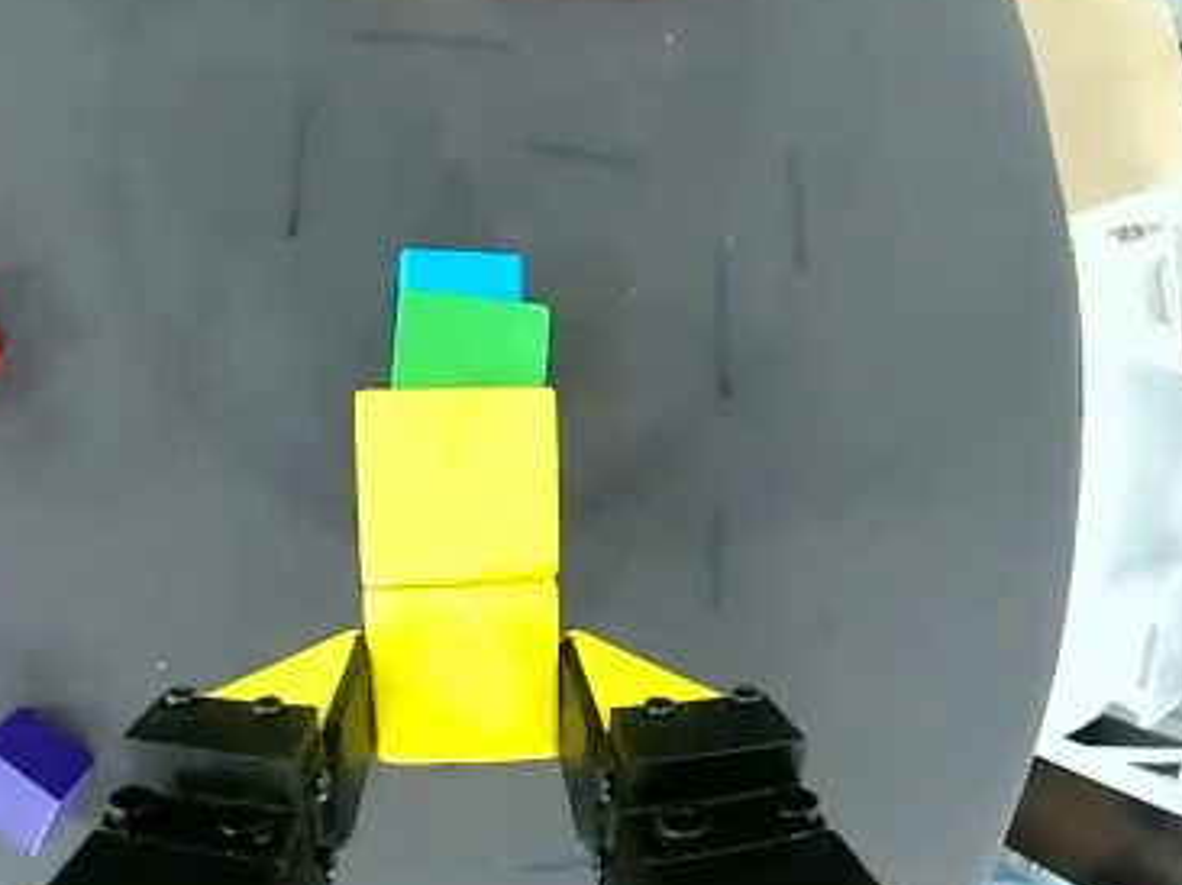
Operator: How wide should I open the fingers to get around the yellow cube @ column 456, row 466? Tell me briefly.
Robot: The yellow cube @ column 456, row 466: about 29 millimetres.
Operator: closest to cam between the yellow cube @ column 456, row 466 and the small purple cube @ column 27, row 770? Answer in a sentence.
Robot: The yellow cube is closer.
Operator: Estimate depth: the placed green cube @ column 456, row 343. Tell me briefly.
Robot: 133 millimetres from the camera.
